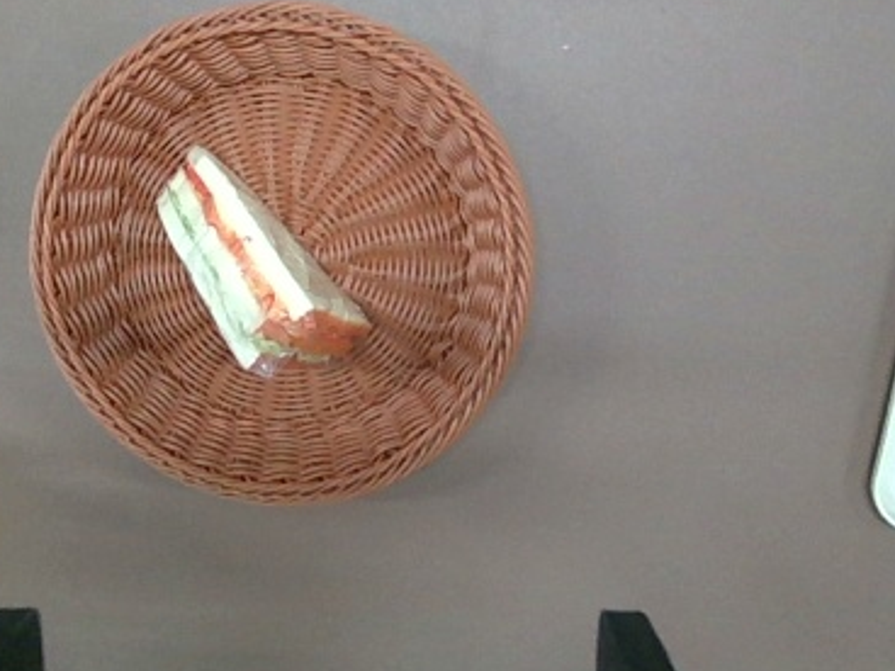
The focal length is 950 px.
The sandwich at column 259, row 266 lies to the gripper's left.
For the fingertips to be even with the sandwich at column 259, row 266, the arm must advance 344 millimeters.
